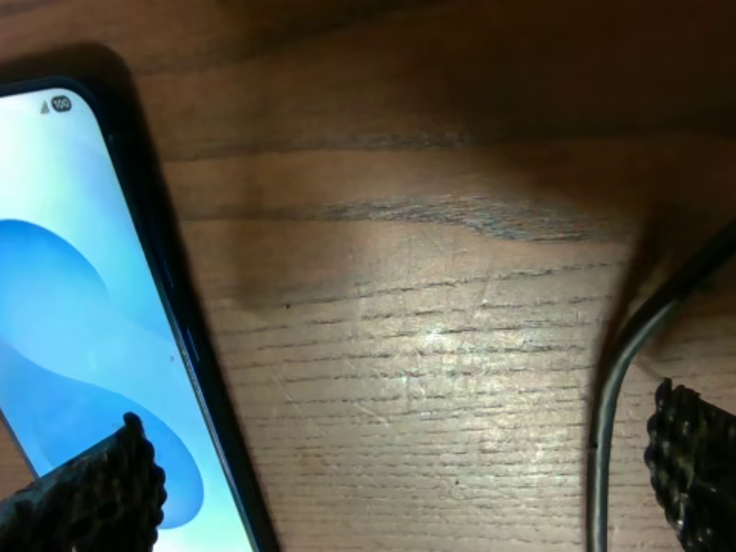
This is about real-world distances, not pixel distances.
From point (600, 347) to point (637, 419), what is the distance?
0.021m

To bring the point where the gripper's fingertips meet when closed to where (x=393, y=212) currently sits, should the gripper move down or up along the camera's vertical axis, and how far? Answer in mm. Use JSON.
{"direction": "up", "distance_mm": 48}

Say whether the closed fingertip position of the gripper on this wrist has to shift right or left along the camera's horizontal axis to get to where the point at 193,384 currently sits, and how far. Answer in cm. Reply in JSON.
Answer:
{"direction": "left", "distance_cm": 4.7}

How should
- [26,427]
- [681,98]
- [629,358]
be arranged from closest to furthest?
[681,98], [629,358], [26,427]

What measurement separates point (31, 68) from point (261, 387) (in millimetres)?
89

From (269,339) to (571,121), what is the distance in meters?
0.083

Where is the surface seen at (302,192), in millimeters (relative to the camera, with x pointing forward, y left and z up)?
(106, 14, 18)

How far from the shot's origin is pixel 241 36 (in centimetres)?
9.5

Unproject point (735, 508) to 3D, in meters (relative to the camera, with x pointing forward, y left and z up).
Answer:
(0.063, -0.048, -0.031)

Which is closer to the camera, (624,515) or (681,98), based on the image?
(681,98)

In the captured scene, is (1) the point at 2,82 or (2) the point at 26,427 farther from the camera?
(2) the point at 26,427

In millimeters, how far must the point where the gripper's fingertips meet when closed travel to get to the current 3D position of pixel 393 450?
38

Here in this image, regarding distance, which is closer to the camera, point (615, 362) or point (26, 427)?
point (615, 362)

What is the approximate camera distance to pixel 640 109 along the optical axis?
8.4 cm

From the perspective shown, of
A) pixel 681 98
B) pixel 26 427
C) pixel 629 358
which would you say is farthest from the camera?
pixel 26 427

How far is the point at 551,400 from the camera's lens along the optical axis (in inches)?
4.45

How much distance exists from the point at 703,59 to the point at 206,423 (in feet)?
0.437

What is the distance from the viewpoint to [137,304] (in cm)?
11.8

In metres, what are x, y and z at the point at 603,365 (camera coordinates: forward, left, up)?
(0.106, -0.051, -0.020)

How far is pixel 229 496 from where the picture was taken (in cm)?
14.1

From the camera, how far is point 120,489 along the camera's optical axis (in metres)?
0.088

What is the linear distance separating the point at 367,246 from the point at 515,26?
5.0 cm

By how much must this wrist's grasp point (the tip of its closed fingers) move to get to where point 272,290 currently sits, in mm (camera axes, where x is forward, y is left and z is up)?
(24, 26, 31)

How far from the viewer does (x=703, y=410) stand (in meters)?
0.090

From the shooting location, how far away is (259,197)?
109 mm

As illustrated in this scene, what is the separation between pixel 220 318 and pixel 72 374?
0.150ft

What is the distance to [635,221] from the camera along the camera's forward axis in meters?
0.092
